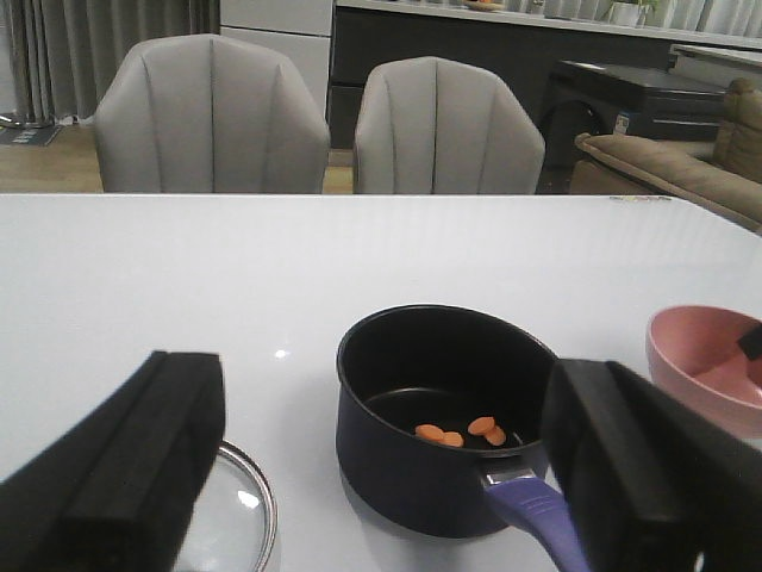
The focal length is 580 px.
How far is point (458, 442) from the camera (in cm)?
46.5
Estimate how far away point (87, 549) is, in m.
0.07
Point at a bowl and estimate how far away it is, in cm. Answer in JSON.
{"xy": [699, 364], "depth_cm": 51.8}
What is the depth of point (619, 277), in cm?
80.0
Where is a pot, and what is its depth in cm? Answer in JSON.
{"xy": [445, 366], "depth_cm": 50.9}
